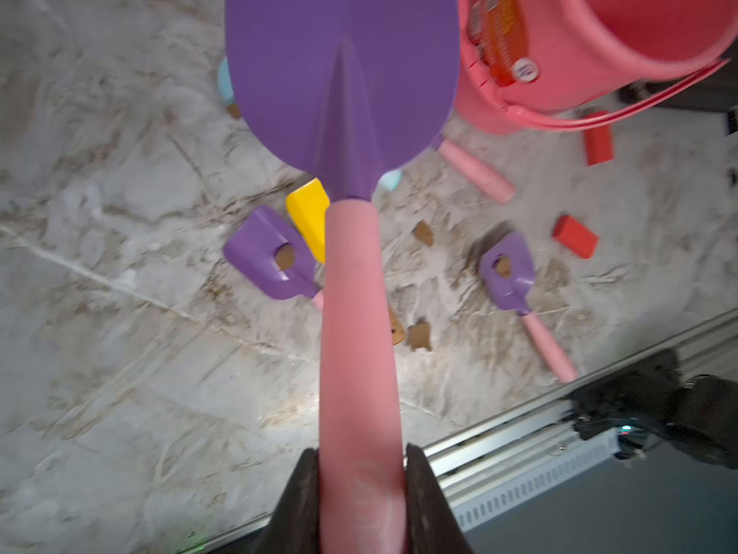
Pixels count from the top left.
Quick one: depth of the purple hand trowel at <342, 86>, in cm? The purple hand trowel at <342, 86> sits 10.1 centimeters from the camera.
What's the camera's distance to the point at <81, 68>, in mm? The depth of the point at <81, 68> is 286 millimeters.
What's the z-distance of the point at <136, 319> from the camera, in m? Along the camera's viewing axis, the point at <136, 319> is 0.303 meters out.
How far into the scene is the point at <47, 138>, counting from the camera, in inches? Measured from the camera, the point at <47, 138> is 11.1 inches away.
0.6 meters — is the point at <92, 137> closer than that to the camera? yes
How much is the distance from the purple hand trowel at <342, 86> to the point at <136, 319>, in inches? The distance of the purple hand trowel at <342, 86> from the point at <136, 319> is about 12.4 inches.
